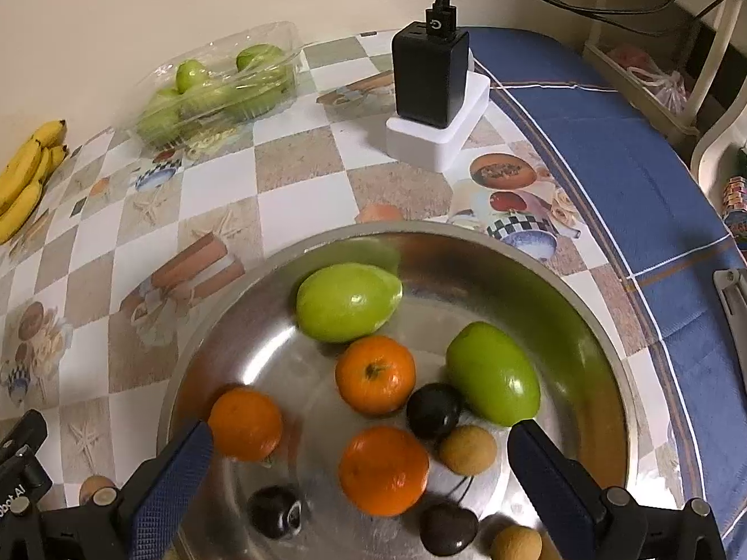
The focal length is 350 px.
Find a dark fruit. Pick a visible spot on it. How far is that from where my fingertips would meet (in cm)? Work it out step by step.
Where the fingertips would meet: pixel (361, 418), depth ~ 12.9 cm
Dark fruit: pixel (433, 407), depth ~ 14.7 cm
Forward = object depth - fingertip depth = 14.7 - 12.9 = 1.8 cm
Right of the fingertips ~ 3.2 cm
Down from the fingertips ~ 0.1 cm
Distance = sqrt(forward**2 + right**2 + down**2) = sqrt(1.8**2 + 3.2**2 + 0.1**2) = 3.7 cm
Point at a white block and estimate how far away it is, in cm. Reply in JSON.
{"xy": [417, 144], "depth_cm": 20.9}
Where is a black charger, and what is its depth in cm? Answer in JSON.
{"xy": [427, 51], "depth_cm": 14.9}
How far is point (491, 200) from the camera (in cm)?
21.0
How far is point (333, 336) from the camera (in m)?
0.167
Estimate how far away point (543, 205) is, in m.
0.205
